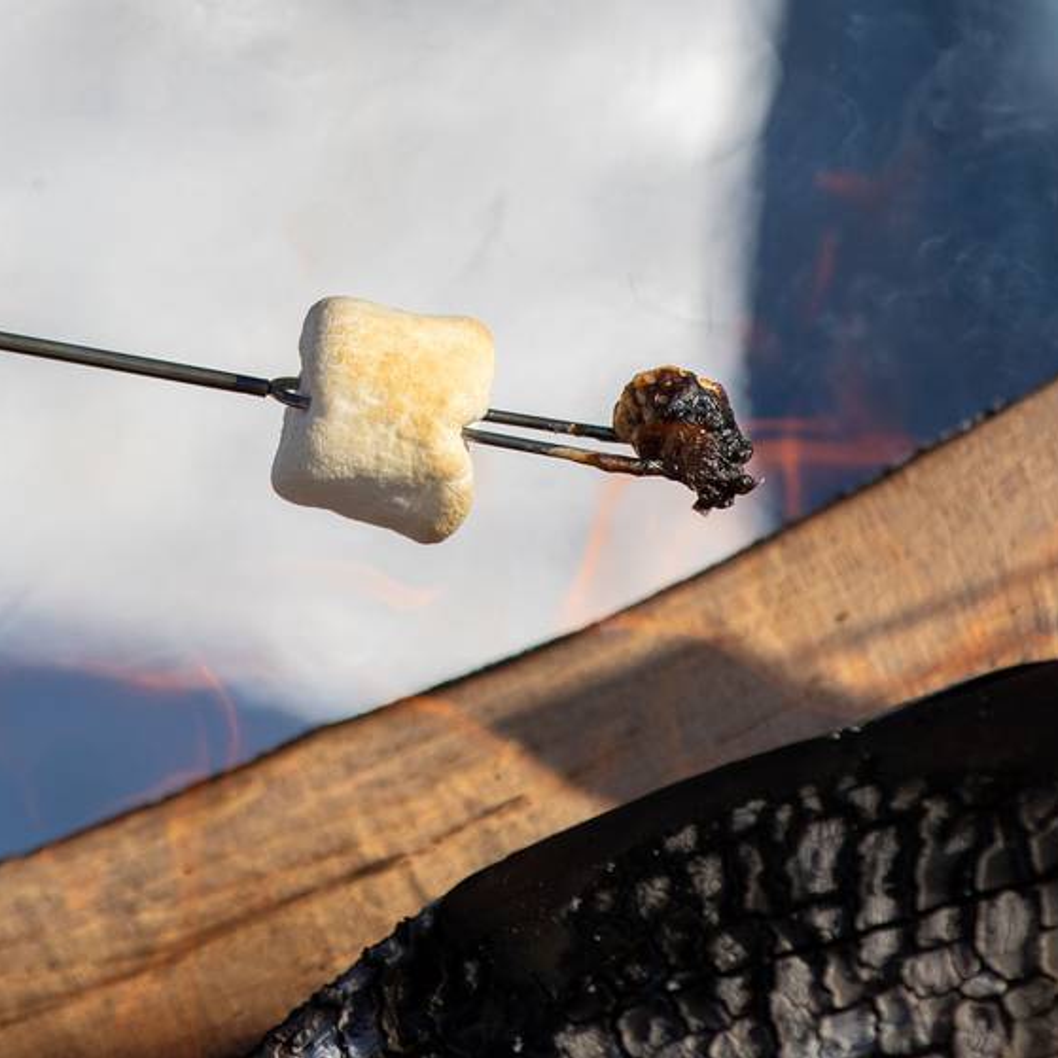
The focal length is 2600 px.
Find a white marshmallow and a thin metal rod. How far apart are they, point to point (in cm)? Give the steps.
White marshmallow: at (387, 417), depth ≈ 36.5 cm
Thin metal rod: at (566, 453), depth ≈ 36.4 cm
Gap in the image plane ≈ 2.6 cm
Depth gap = 36.5 − 36.4 = 0.1 cm
Total distance = √(gap in the image plane² + depth gap²) = √(2.6² + 0.1²) = 2.6 cm
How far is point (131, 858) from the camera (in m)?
0.443
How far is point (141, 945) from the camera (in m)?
0.444
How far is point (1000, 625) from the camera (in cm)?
44.6
